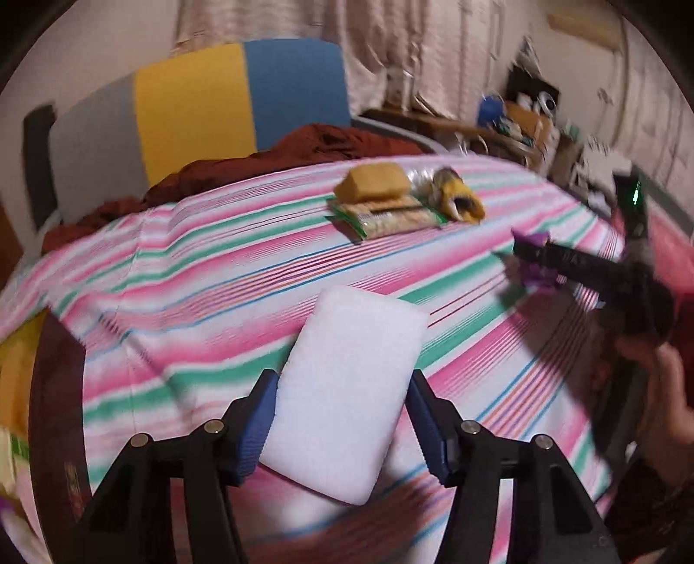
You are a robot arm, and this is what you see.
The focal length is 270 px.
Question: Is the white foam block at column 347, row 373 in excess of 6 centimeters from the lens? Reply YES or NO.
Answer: YES

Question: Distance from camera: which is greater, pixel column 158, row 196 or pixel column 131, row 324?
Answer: Pixel column 158, row 196.

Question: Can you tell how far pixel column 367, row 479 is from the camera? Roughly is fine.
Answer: About 10 centimeters from the camera.

